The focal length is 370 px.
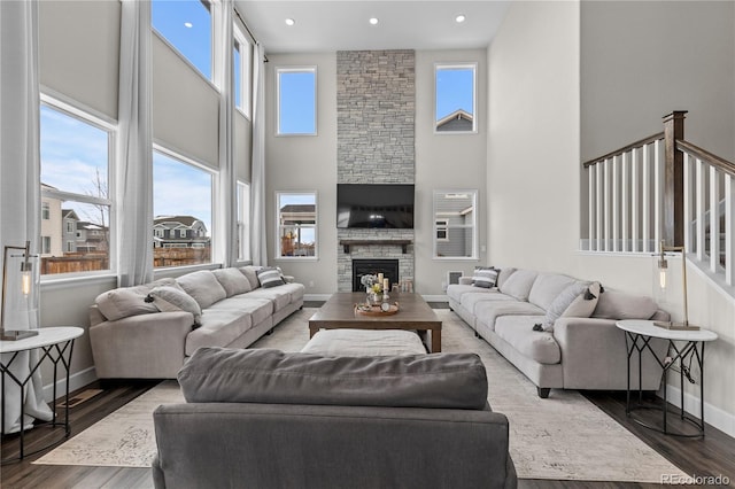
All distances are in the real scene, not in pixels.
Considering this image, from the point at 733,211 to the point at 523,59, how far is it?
4.15 m

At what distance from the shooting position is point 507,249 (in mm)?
6395

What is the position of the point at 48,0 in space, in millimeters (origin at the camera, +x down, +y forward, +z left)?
(-1863, 2787, 2433)

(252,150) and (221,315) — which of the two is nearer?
(221,315)

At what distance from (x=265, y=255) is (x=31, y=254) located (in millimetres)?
4811

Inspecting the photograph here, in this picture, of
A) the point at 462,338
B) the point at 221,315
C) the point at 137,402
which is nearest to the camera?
the point at 137,402

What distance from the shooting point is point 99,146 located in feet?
11.3

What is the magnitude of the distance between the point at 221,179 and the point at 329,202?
2.44 metres

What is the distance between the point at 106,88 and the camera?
11.1 ft

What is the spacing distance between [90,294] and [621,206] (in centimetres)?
503

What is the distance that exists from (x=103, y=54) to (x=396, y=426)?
4088mm

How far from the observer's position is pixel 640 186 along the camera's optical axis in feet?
12.7

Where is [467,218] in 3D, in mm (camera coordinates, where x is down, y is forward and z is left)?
(-544, 7688, -2116)

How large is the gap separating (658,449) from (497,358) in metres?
1.65

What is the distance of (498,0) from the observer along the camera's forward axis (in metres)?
6.00

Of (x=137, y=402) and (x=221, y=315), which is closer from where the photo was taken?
(x=137, y=402)

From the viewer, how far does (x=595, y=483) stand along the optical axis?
183cm

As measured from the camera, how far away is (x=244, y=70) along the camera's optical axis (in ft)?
22.7

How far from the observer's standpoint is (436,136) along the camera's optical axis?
7590 millimetres

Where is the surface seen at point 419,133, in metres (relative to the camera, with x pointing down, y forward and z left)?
(-2.30, 7.59, -1.09)

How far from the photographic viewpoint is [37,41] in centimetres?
253

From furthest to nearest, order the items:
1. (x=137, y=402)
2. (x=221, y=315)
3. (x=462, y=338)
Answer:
(x=462, y=338) > (x=221, y=315) > (x=137, y=402)

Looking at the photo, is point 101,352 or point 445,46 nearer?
point 101,352
